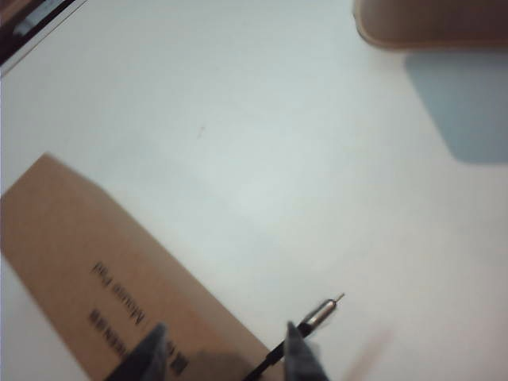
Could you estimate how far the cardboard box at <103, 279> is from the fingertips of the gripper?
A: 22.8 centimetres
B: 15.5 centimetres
B

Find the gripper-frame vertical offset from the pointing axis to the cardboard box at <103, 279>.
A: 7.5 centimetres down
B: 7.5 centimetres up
A

